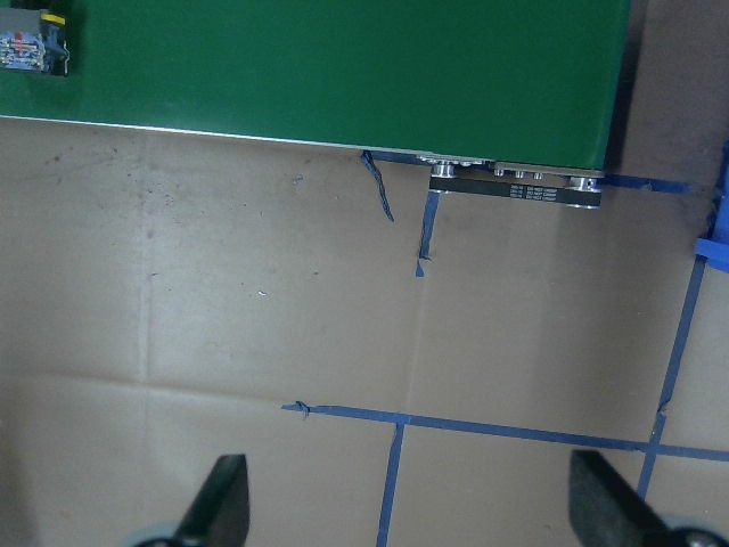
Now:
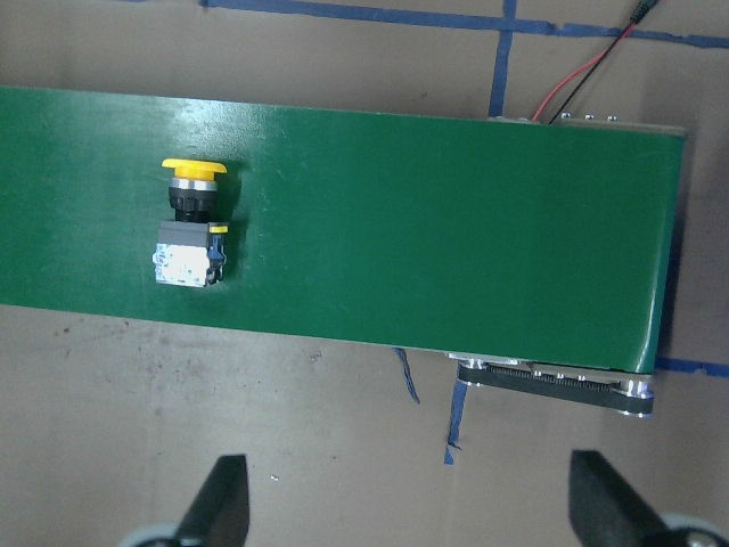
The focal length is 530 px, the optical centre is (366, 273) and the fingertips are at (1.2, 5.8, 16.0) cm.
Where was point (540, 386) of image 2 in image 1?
[502, 188]
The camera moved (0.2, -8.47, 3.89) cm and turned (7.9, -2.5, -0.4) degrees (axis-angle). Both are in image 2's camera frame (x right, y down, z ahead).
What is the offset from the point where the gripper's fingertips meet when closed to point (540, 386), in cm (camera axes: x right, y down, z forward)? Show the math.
Match in image 1: (502, 188)
Lens distortion: small
With the camera's turn undone = (502, 188) rotated by (-7.9, 2.5, 0.4) degrees = (525, 262)
Parallax in y = 262 - 386 = -124 px
Pixels from centre = 262 - 273 = -11 px
Depth = (focal length * move down - pixels from centre * move ahead) / parallax = (530 * (-8.47) - (-11) * 3.89) / (-124) = (-4489.1 - (-42.79)) / (-124) = -4446.31 / (-124) = 35.9 cm
Right of the camera = (x - centre x) * depth / focal length = (540 - 366) * 35.9 / 530 = 11.8 cm
Down from the camera = (y - centre y) * depth / focal length = (386 - 273) * 35.9 / 530 = 7.7 cm
Offset = (right, down, depth) - fingertips = (11.8, 7.7, 35.9) - (1.2, 5.8, 16.0) = (10.6, 1.9, 19.9) cm
Would closing now pinch that exact spot? no
